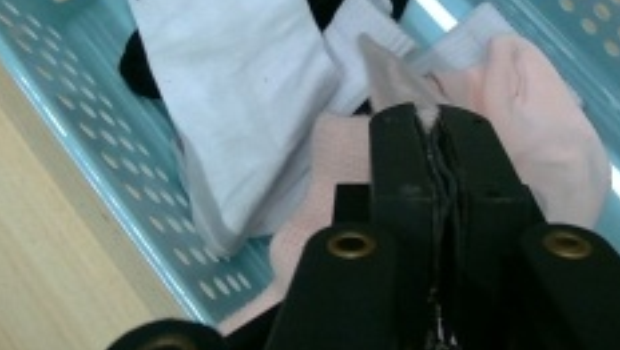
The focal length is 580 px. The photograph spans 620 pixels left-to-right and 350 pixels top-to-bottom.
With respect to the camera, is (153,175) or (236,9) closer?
(153,175)

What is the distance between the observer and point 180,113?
27.1 cm

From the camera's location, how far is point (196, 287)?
205mm

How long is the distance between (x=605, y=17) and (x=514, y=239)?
20.6 cm

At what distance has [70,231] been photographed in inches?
11.54

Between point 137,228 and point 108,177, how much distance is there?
2.3 centimetres

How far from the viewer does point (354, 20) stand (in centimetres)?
24.7

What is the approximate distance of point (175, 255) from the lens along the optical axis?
0.210 metres

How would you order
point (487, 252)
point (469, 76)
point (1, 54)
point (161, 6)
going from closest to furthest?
point (487, 252)
point (1, 54)
point (469, 76)
point (161, 6)

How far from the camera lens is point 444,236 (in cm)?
8.4

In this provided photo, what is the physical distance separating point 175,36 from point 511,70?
0.531ft

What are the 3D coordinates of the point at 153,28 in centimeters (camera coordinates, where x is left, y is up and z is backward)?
(7.7, 7.3, -29.1)

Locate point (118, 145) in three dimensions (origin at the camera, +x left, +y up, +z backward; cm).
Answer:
(7.7, 1.3, -24.5)

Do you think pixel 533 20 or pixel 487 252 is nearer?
pixel 487 252

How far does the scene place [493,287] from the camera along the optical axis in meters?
0.079

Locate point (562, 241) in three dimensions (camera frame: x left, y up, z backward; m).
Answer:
(-0.032, -0.008, -0.071)

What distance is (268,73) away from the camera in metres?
0.256

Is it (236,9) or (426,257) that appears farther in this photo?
(236,9)

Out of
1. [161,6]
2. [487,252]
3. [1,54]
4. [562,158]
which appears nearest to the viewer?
[487,252]

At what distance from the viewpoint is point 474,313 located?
0.264 feet

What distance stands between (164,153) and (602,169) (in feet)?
0.670

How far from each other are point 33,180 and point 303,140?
5.52 inches

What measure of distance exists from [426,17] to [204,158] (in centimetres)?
12.9
